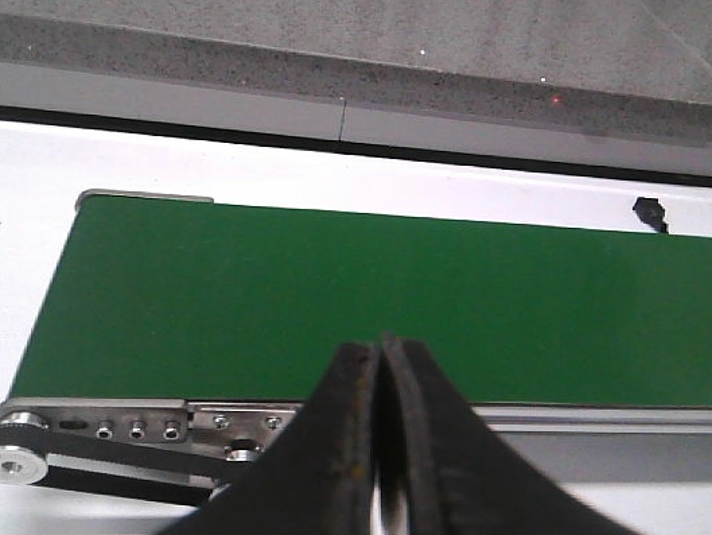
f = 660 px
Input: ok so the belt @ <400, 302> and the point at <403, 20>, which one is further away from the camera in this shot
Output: point at <403, 20>
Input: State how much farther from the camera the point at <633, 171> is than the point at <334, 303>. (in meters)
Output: 0.295
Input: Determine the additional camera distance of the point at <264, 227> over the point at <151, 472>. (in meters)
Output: 0.106
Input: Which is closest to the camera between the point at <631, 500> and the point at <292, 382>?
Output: point at <292, 382>
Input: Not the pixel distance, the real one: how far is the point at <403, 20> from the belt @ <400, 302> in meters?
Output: 0.362
